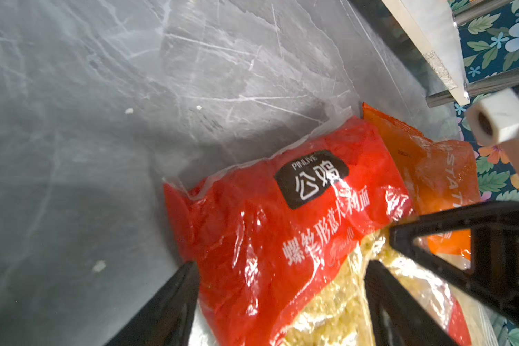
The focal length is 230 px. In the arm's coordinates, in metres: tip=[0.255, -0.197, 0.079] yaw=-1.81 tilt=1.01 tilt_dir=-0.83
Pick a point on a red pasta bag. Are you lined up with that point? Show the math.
Red pasta bag: pixel (271, 223)
Going straight down, the gripper lands at: (241, 261)
Error right in the image ≈ 0.015 m
Error up in the image ≈ 0.018 m
Image right, in the arm's axes = (cos(yaw), sin(yaw)) = (cos(-1.81), sin(-1.81)) = (-0.237, -0.972)
Image up, in the arm's axes = (-sin(yaw), cos(yaw)) = (0.972, -0.237)
Move = error right * image right + error up * image up = 0.015 * (-0.237, -0.972) + 0.018 * (0.972, -0.237) = (0.014, -0.019) m
New position = tip + move = (0.255, -0.197) + (0.014, -0.019) = (0.269, -0.216) m
Distance to move = sqrt(0.014^2 + (-0.019)^2) = 0.024 m
Lined up (within 0.02 m)? 0.024 >= 0.02, so no
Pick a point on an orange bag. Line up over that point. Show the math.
Orange bag: pixel (437, 167)
Going straight down, the gripper lands at: (241, 261)
Error right in the image ≈ 0.235 m
Error up in the image ≈ 0.073 m
Image right, in the arm's axes = (cos(yaw), sin(yaw)) = (cos(-1.81), sin(-1.81)) = (-0.237, -0.972)
Image up, in the arm's axes = (-sin(yaw), cos(yaw)) = (0.972, -0.237)
Move = error right * image right + error up * image up = 0.235 * (-0.237, -0.972) + 0.073 * (0.972, -0.237) = (0.015, -0.246) m
New position = tip + move = (0.255, -0.197) + (0.015, -0.246) = (0.270, -0.443) m
Distance to move = sqrt(0.015^2 + (-0.246)^2) = 0.246 m
Lined up before moving (within 0.02 m)? 0.246 >= 0.02, so no
